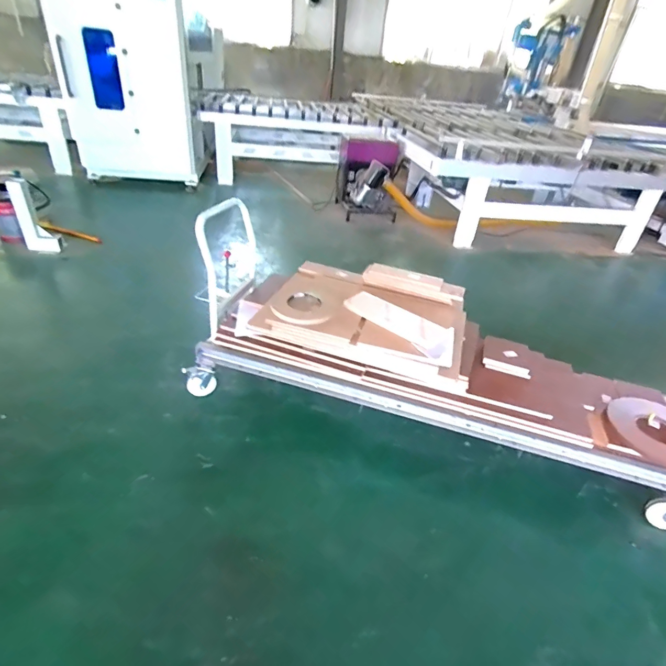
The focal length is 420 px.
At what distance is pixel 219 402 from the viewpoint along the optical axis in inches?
85.30

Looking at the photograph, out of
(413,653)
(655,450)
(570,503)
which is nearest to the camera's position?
(413,653)

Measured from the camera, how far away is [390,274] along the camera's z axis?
224.1 cm

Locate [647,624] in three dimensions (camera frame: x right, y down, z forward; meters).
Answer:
(1.085, 1.008, 1.439)

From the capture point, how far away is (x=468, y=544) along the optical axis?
1641mm

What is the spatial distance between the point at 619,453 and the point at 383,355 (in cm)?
108.8

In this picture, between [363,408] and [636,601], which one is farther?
[363,408]

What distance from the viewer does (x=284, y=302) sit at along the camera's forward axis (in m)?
1.947

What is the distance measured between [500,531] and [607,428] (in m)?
0.677

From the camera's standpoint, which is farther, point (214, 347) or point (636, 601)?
point (214, 347)

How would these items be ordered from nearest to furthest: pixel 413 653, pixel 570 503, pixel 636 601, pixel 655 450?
pixel 413 653 → pixel 636 601 → pixel 655 450 → pixel 570 503

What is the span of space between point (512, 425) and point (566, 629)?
28.79 inches

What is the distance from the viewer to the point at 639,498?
1.936 meters

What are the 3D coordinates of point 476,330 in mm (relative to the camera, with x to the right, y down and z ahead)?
(748, -12, 2169)

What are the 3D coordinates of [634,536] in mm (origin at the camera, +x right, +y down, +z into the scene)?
(1338, 903, 1851)

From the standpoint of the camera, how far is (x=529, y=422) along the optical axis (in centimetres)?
181.9

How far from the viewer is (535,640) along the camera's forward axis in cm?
136.6

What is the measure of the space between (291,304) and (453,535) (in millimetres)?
1193

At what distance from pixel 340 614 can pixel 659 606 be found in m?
1.166

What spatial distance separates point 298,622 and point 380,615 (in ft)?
0.900

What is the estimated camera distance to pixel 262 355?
1.982 meters

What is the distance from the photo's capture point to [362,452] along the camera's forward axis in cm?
216.5

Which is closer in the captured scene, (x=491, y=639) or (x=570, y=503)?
(x=491, y=639)
